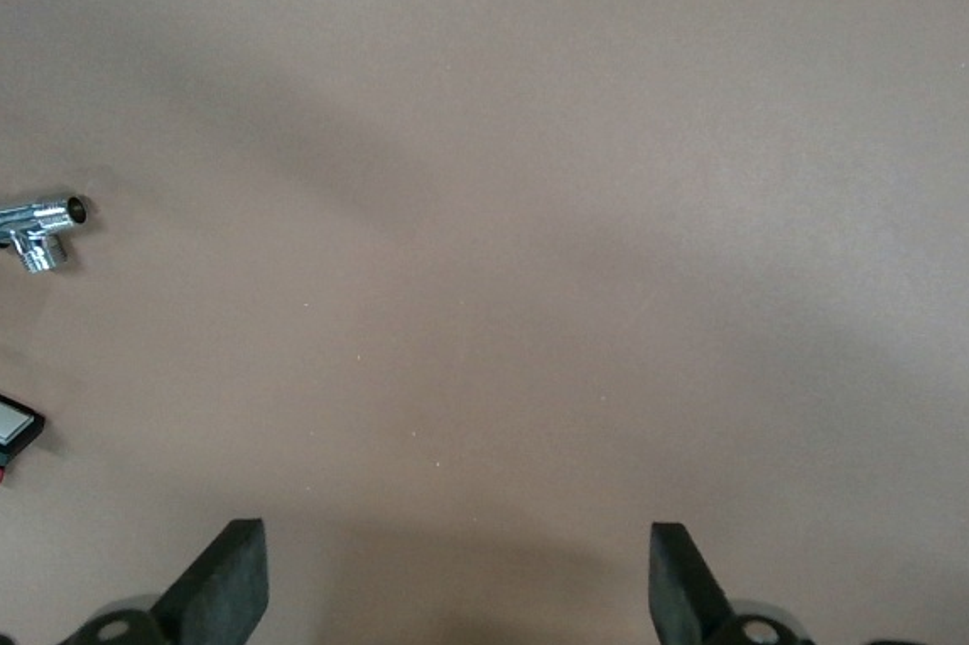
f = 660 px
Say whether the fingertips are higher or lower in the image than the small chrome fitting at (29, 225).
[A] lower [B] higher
[A] lower
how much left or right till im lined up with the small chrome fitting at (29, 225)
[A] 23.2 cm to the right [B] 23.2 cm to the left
[B] 23.2 cm to the left
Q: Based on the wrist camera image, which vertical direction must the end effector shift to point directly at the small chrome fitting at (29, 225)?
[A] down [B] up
[B] up
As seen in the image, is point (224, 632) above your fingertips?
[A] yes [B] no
[B] no
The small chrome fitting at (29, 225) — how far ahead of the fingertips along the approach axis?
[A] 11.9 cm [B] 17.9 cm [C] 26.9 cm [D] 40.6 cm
[B] 17.9 cm
